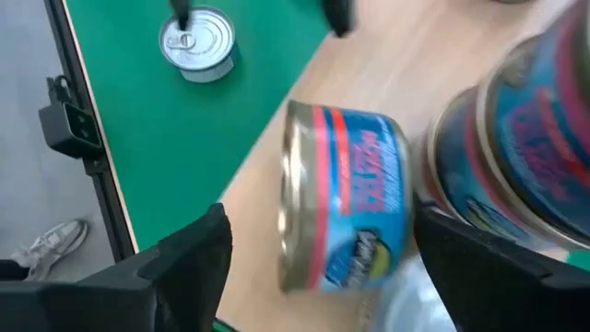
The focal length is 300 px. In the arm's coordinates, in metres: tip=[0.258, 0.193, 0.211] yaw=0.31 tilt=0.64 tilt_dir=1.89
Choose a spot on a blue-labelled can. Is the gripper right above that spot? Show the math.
Blue-labelled can: pixel (536, 104)
Spot straight below the gripper: (327, 218)
Error right in the image ≈ 0.058 m
Error up in the image ≈ 0.029 m
Image right, in the arm's axes = (cos(yaw), sin(yaw)) = (cos(0.31), sin(0.31)) = (0.952, 0.305)
Image up, in the arm's axes = (-sin(yaw), cos(yaw)) = (-0.305, 0.952)
Move = error right * image right + error up * image up = 0.058 * (0.952, 0.305) + 0.029 * (-0.305, 0.952) = (0.046, 0.045) m
Target = tip + move = (0.258, 0.193) + (0.046, 0.045) = (0.304, 0.238) m
Distance to move = sqrt(0.046^2 + 0.045^2) = 0.064 m
Lined up (within 0.02 m)? 0.064 >= 0.02, so no
